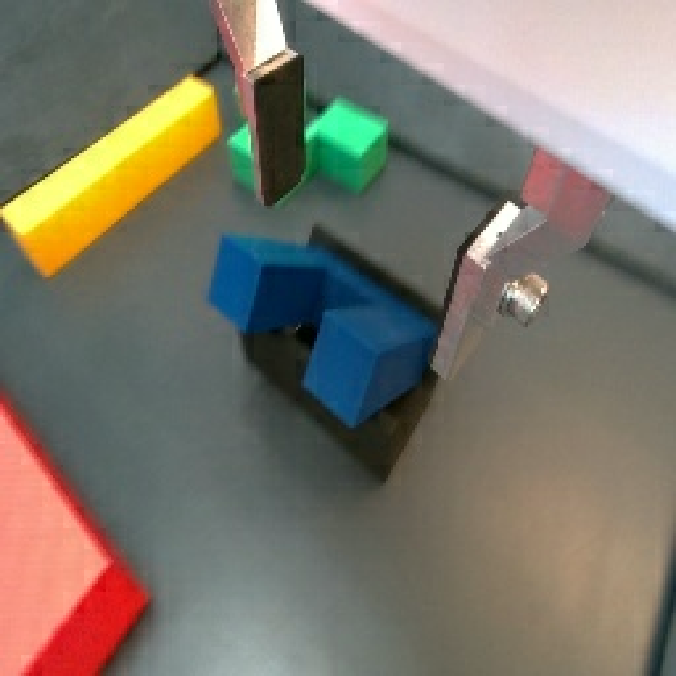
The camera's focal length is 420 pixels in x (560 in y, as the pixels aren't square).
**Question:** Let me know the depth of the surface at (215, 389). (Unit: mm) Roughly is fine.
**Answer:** 287 millimeters

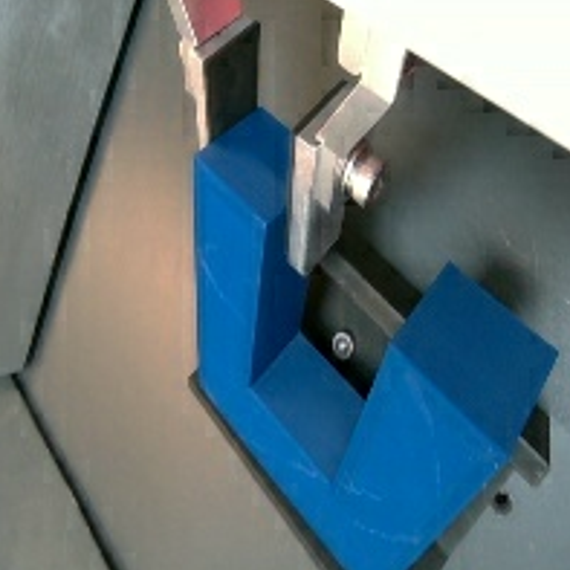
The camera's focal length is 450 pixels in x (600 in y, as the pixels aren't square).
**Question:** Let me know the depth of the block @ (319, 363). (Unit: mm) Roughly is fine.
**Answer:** 183 millimeters

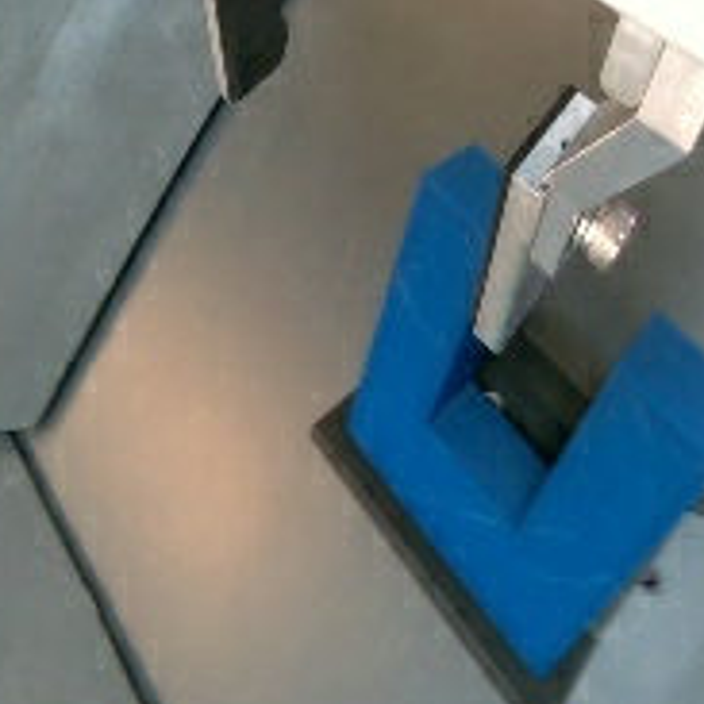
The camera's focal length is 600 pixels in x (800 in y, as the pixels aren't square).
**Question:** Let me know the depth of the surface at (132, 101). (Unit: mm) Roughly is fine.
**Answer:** 316 millimeters

